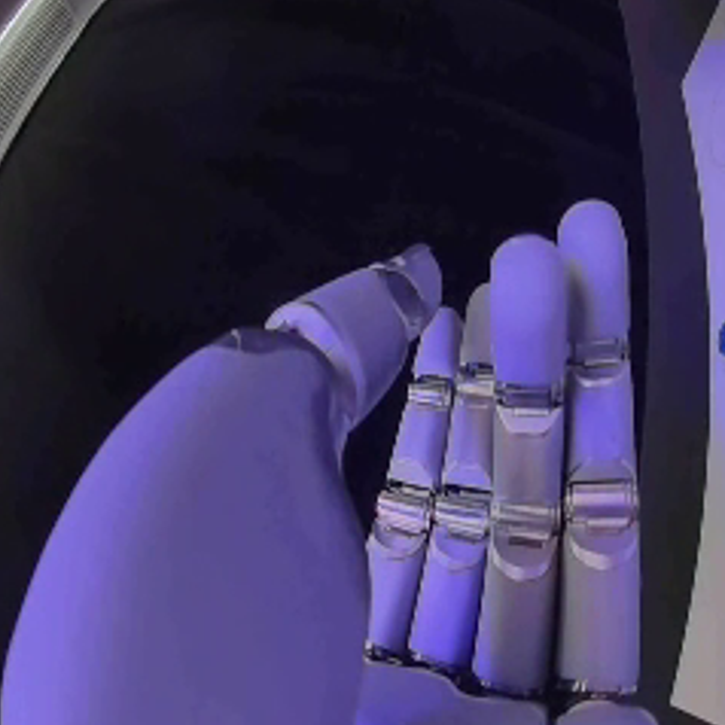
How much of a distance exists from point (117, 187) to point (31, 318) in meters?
0.30

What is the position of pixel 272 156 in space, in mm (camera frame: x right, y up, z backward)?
(-164, 313, -730)

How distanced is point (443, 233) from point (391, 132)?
0.20 m

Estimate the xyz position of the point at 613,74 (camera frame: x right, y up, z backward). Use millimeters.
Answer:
(532, 492, -708)

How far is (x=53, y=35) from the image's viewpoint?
97.2cm

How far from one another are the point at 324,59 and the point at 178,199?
0.39m

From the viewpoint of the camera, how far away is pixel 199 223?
70.9 centimetres

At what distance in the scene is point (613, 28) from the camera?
743 mm

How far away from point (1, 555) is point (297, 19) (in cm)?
113.5

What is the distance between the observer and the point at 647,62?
0.34 metres

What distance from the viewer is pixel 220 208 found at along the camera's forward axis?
712 millimetres

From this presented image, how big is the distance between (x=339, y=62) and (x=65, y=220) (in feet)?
2.21

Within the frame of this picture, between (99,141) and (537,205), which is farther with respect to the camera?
(99,141)

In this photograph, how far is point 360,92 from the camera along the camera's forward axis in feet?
2.46

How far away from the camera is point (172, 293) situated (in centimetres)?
67.3

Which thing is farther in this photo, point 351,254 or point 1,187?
point 1,187

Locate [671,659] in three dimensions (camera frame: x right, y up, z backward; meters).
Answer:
(0.195, -0.138, -0.185)

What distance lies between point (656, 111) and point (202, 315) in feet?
2.17

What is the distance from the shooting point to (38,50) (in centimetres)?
93.8

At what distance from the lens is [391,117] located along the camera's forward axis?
72.5 cm

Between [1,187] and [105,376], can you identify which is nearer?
[105,376]
